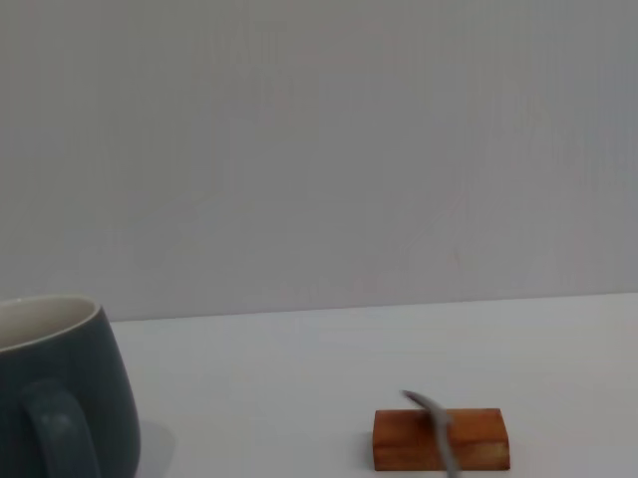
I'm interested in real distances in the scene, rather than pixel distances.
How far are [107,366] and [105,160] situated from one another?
0.27m

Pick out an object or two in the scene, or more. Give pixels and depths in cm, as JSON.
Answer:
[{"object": "orange-brown block", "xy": [478, 438], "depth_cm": 27.4}, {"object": "metal bowl", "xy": [431, 407], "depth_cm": 30.1}]

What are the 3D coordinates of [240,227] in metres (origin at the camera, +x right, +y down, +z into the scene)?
(-0.070, -0.011, 0.496)

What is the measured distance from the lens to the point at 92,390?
0.806 ft

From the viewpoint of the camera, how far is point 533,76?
17.67 inches

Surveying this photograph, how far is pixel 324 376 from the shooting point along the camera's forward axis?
38.3cm

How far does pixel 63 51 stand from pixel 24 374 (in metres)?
0.32

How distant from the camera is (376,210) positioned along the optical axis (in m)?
0.48

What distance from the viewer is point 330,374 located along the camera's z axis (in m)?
0.38

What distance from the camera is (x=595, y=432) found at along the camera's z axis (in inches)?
11.72

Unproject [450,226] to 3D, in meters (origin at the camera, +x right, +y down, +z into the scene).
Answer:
(0.099, -0.011, 0.483)

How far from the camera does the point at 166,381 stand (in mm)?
397

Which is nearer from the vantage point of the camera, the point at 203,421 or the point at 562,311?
the point at 203,421

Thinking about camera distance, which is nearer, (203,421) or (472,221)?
(203,421)

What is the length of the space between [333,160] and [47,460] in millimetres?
318

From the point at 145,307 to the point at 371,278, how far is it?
0.20 metres

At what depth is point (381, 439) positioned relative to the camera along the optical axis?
28.0 centimetres
